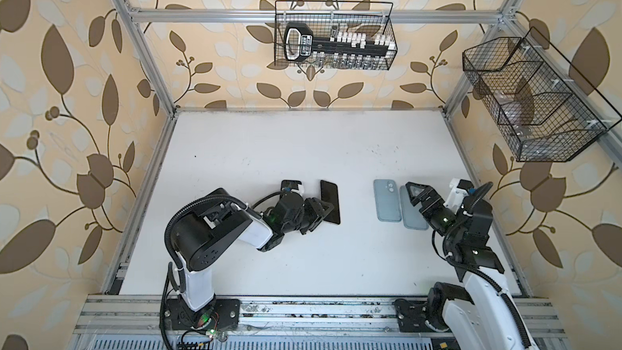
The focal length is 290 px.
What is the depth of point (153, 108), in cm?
115.2
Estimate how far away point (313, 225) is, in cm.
82.9
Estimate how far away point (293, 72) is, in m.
1.13
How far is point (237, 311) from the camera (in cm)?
75.9
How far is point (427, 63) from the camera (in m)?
1.09
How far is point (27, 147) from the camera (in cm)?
60.4
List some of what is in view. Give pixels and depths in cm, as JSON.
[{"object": "black tool with white bits", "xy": [342, 48], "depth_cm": 84.0}]
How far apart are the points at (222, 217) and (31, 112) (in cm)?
47.1
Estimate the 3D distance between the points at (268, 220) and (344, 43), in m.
0.54
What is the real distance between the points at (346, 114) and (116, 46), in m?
0.85
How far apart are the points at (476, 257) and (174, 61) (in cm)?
108.8
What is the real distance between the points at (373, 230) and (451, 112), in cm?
67.1
